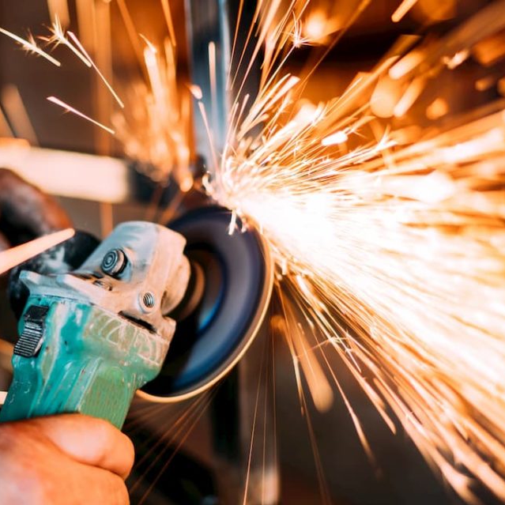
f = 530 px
depth at the power tool @ column 135, row 315 (cm): 29.7
the cutting disc @ column 214, row 305 depth estimate (cm): 35.0
point column 430, row 463 depth from viewpoint (cm): 47.1
deeper of point column 473, row 325 and point column 149, row 363: point column 473, row 325
point column 260, row 395 z-depth (cm): 51.0
true distance the cutting disc @ column 214, row 305 to the power tool @ column 135, row 315 (cm): 7.0
